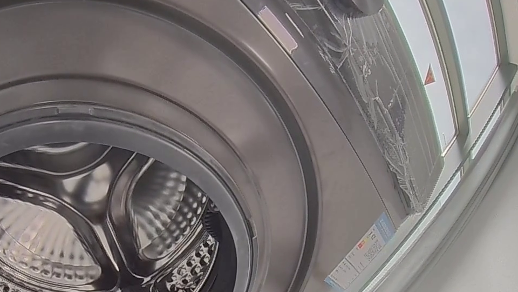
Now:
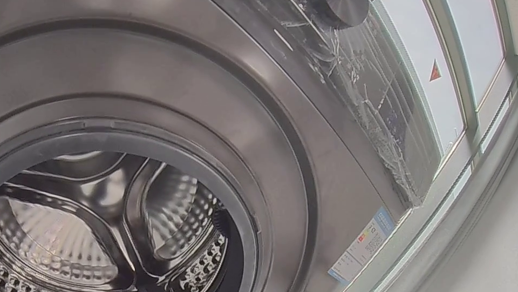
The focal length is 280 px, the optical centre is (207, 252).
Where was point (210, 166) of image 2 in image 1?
[202, 163]
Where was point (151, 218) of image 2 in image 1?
[136, 216]
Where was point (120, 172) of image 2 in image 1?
[104, 167]
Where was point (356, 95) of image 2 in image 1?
[367, 92]
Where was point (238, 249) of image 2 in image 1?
[230, 253]
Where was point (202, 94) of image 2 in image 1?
[198, 80]
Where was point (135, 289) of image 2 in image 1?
[119, 290]
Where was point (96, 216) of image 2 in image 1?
[78, 213]
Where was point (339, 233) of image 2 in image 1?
[338, 240]
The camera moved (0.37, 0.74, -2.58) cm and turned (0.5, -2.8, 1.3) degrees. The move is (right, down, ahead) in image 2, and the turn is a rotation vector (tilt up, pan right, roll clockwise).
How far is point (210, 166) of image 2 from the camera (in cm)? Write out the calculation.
Match in image 1: (202, 163)
Lens distortion: small
Without the rotation = (202, 163) rotated by (-0.5, 2.8, -1.3) degrees = (214, 166)
Parallax in x = 214 - 210 = 4 px, too small to triangulate
Depth by eye ≈ 22.4 cm
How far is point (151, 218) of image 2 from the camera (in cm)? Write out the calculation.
Match in image 1: (136, 216)
Lens distortion: small
Without the rotation = (136, 216) rotated by (-0.5, 2.8, -1.3) degrees = (150, 220)
Parallax in y = 220 - 218 = 2 px, too small to triangulate
Depth by eye ≈ 54.7 cm
